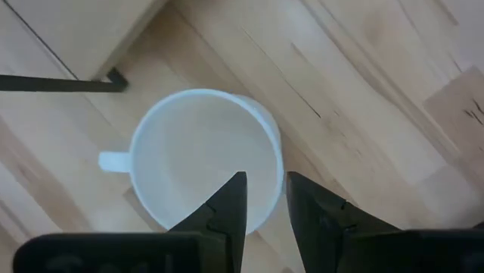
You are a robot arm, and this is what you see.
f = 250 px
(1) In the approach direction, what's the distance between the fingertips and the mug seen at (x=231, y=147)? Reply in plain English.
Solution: Roughly 0.091m ahead of the tips.
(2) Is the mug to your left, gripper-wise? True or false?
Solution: true
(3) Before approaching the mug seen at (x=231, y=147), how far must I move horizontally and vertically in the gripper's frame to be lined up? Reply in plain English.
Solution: The gripper should go 0.020m to the left and 0.023m down.
